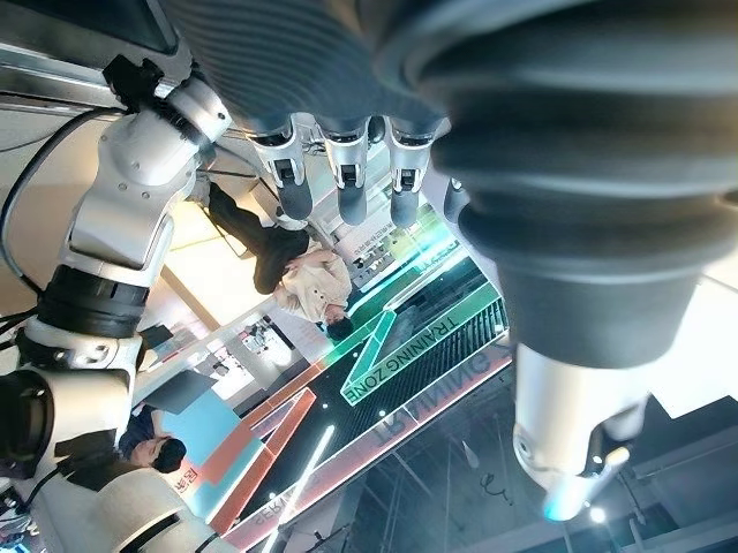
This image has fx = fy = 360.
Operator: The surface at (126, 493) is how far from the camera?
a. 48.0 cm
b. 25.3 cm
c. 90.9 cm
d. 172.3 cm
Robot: b.
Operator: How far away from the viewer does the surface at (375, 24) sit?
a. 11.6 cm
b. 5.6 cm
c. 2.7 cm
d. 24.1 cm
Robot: b.
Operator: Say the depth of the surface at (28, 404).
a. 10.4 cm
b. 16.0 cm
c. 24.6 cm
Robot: c.
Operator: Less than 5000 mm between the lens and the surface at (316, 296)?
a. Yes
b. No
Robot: a.
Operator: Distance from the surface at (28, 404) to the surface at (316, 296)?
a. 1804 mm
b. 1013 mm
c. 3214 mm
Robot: a.
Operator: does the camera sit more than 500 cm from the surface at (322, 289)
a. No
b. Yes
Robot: a.
